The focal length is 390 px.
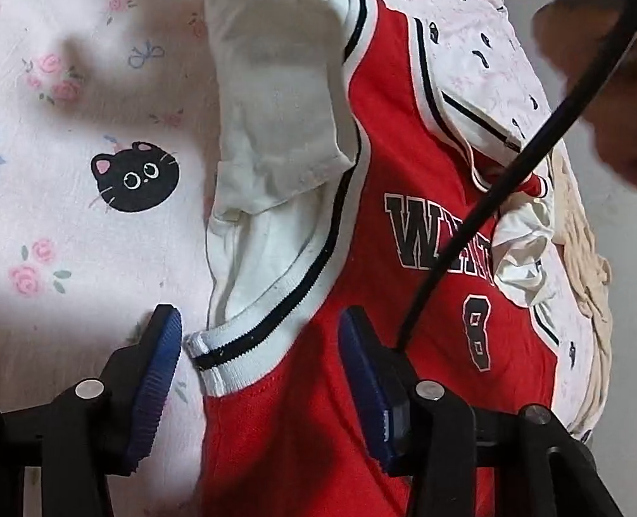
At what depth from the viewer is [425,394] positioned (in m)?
0.082

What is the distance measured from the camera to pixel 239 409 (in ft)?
0.411

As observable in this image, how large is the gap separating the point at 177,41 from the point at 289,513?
208 mm

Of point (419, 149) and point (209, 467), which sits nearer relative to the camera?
point (209, 467)

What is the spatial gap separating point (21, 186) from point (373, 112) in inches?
7.43

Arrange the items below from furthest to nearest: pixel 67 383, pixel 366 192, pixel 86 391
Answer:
pixel 366 192 > pixel 67 383 > pixel 86 391

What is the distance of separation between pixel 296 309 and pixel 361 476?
7.7 centimetres

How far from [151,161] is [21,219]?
5.3cm

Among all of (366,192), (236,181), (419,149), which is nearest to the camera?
(236,181)

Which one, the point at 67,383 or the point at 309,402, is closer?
the point at 67,383

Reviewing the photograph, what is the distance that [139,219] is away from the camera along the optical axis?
123 millimetres

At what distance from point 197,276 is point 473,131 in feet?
0.757

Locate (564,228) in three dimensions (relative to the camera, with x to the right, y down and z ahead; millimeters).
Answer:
(341, -31, 459)

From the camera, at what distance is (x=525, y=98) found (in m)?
0.534

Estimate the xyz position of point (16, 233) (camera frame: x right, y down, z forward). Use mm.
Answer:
(-92, -5, 94)

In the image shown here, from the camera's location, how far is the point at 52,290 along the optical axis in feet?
0.322

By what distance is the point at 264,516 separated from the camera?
11.6 centimetres

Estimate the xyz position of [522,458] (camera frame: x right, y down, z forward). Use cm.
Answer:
(4.1, 4.0, 6.2)

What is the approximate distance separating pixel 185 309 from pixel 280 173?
58mm

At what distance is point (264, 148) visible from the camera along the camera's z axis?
13.0cm

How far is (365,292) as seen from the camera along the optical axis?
175 mm

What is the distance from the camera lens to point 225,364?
0.413 feet

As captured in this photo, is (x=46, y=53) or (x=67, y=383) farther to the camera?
(x=46, y=53)
